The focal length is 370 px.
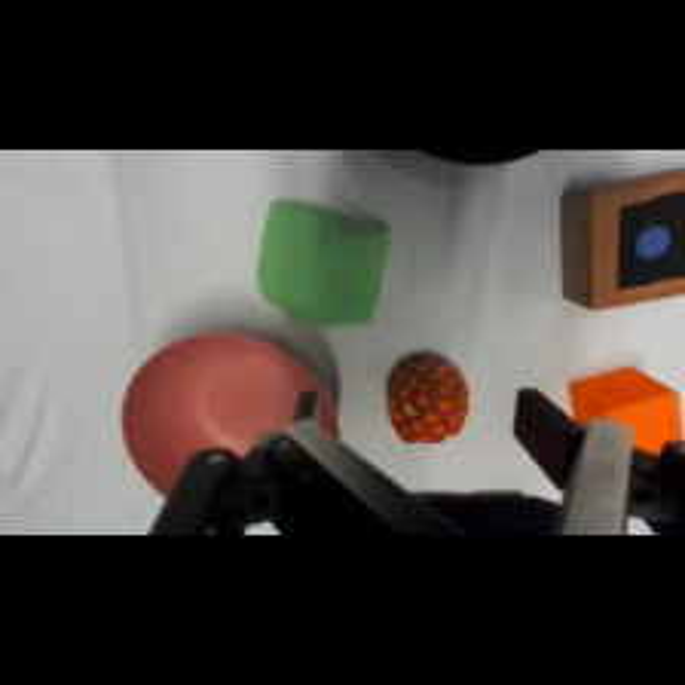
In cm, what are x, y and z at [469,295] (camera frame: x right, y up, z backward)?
(10.8, 4.5, -31.9)

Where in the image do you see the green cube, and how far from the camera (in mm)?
(319, 261), 269 mm

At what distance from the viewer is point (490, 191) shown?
293 mm

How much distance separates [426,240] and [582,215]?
11.2 centimetres

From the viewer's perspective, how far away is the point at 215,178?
0.969 ft

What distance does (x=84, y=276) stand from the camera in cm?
32.2

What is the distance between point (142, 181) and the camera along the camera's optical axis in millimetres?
297

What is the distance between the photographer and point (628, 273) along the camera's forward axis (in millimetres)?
274

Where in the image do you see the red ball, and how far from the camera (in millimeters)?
[426, 399], 299 millimeters

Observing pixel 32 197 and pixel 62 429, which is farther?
pixel 62 429

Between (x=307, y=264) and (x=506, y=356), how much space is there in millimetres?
198

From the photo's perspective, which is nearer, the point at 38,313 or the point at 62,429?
the point at 38,313

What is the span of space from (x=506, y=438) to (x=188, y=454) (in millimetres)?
308

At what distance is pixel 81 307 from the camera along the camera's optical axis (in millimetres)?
331

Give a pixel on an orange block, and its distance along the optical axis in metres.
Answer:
[628, 408], 0.297 metres

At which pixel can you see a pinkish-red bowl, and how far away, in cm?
(218, 411), 35.9 cm

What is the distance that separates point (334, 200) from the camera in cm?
29.8

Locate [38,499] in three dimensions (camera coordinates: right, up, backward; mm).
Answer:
(-330, -165, -399)

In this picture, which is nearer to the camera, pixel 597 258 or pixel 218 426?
pixel 597 258

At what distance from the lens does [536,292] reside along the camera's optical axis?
12.50 inches

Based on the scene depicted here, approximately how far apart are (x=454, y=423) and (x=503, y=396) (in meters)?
0.078
